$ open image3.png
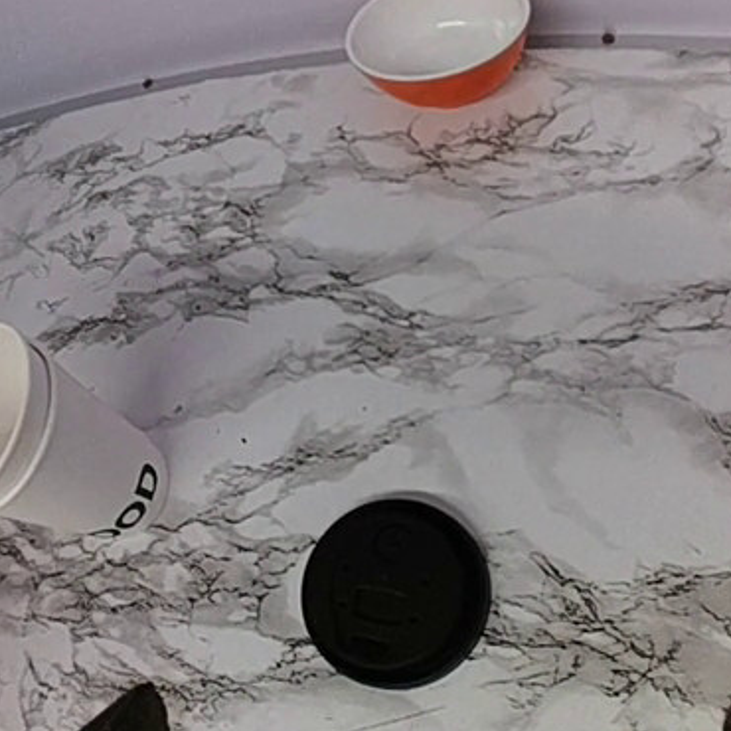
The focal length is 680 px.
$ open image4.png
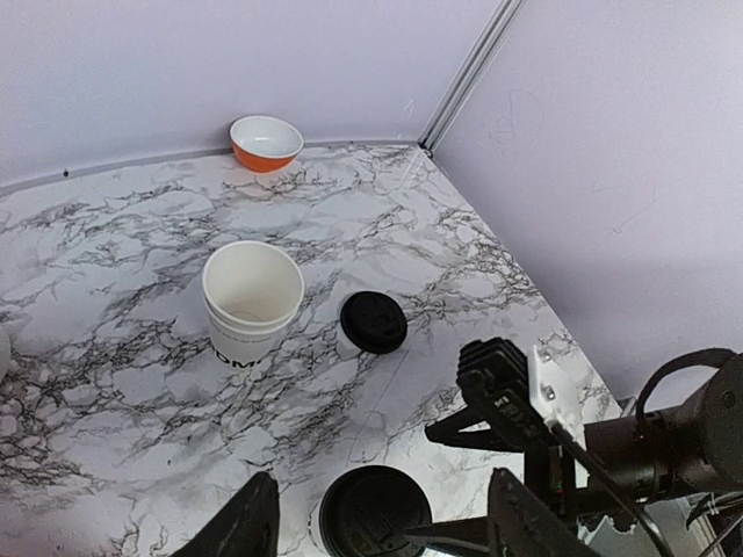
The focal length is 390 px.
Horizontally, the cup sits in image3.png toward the left.
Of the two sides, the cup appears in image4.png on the left.
